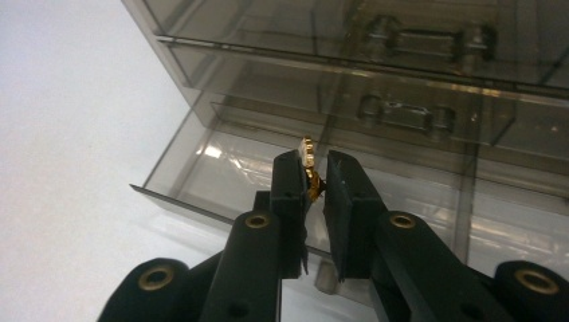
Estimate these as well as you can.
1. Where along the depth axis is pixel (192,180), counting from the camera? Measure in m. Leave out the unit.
0.177
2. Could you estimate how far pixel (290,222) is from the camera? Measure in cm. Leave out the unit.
7.9
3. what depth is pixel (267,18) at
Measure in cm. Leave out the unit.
10.4
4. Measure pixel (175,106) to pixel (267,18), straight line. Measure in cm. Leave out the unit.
13.0
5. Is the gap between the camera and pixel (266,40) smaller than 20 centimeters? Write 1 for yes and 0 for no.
1
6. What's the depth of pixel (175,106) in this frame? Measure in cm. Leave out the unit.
21.1
